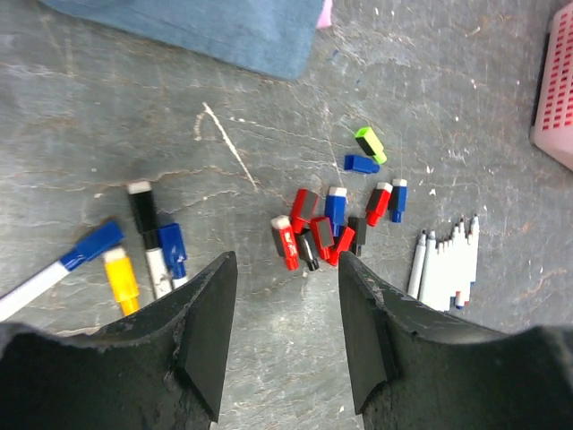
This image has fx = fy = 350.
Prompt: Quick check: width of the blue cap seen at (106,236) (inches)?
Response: 0.5 inches

